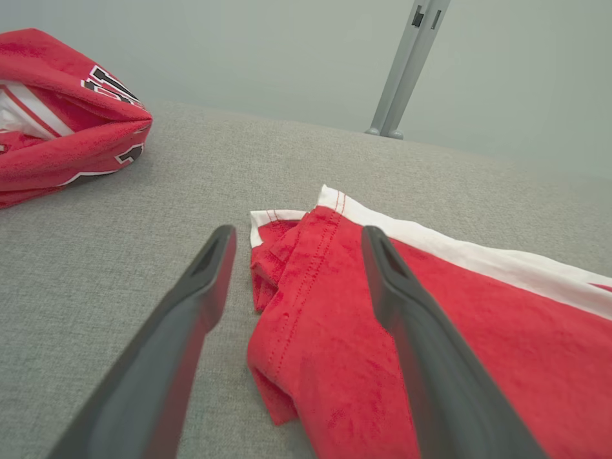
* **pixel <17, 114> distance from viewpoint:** 18.6 cm
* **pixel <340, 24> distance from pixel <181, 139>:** 43.8 cm
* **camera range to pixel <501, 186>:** 34.6 cm
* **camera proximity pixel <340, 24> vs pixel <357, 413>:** pixel <357, 413>
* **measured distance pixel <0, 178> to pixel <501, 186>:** 43.2 cm
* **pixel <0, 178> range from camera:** 17.3 cm
